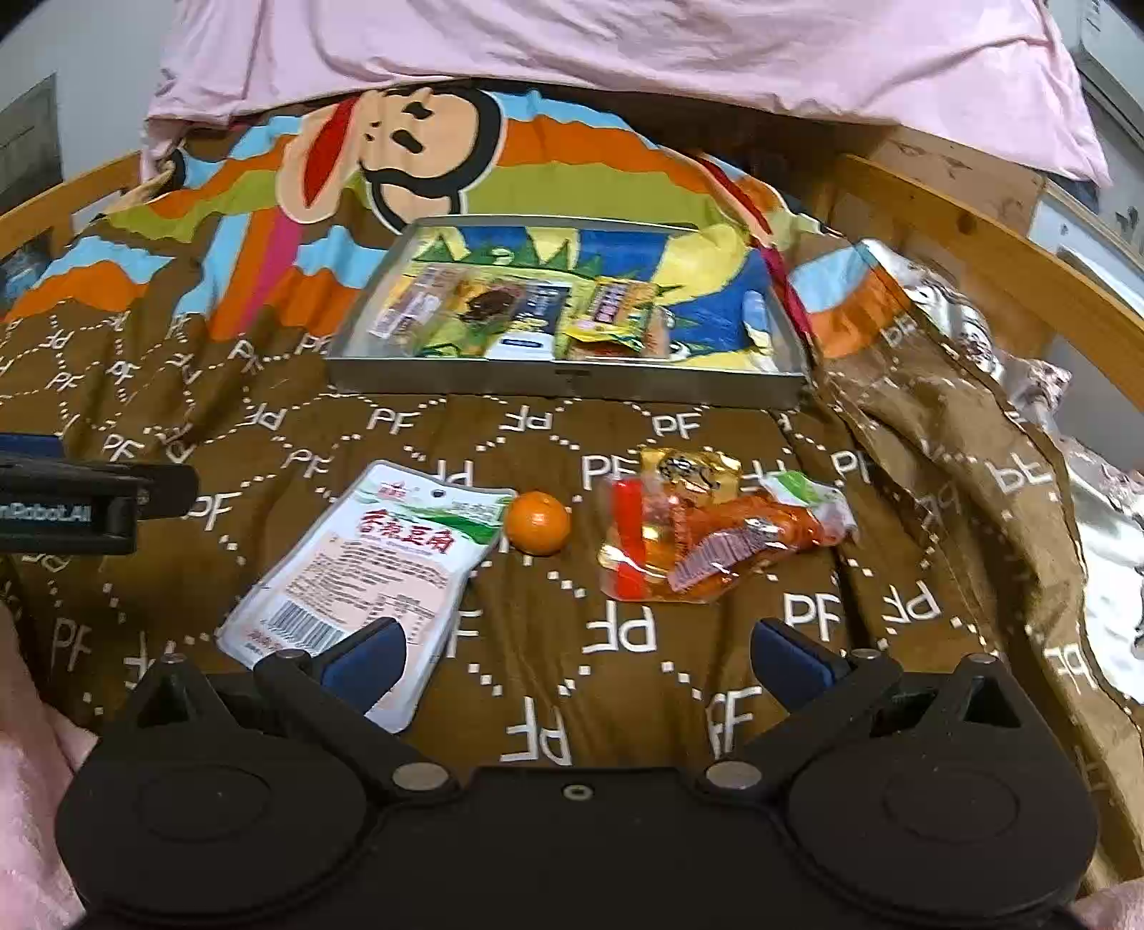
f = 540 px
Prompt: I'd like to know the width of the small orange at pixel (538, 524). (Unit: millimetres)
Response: approx. 32 millimetres

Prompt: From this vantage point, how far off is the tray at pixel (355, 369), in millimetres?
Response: approx. 352 millimetres

